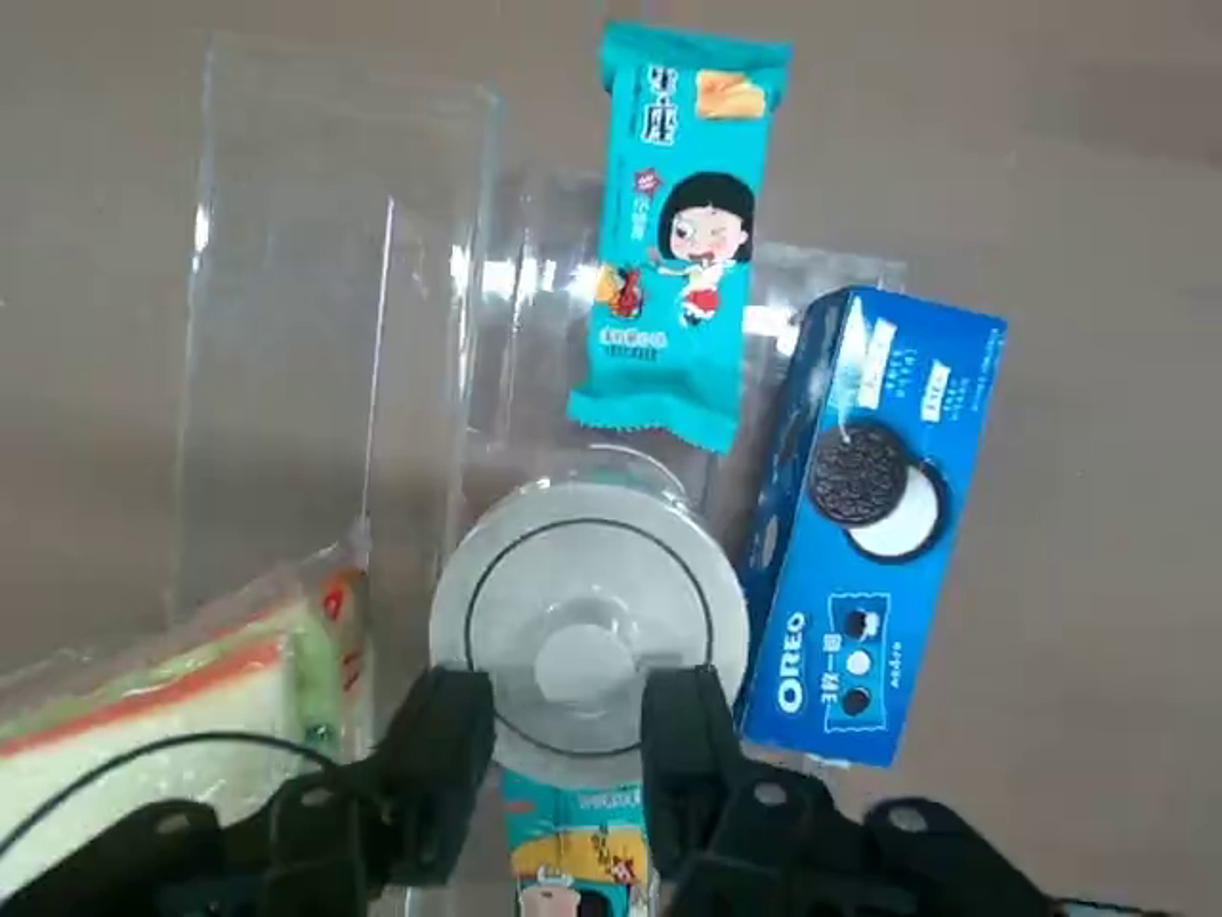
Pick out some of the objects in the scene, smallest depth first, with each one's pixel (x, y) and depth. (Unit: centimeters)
- teal snack packet: [692, 113]; 21.7 cm
- teal snack packet: [573, 853]; 23.5 cm
- blue Oreo box: [884, 398]; 26.8 cm
- clear plastic tray: [342, 199]; 33.4 cm
- clear plastic tray: [539, 272]; 34.0 cm

